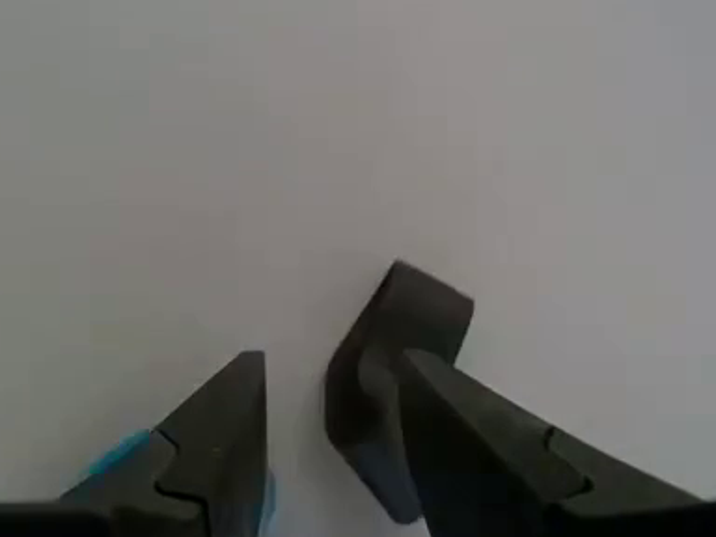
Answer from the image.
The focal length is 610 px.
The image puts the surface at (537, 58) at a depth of 0.17 meters.
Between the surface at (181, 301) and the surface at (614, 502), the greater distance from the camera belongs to the surface at (181, 301).
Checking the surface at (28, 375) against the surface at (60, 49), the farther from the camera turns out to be the surface at (60, 49).
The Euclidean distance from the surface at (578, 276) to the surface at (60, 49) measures 0.16 meters.
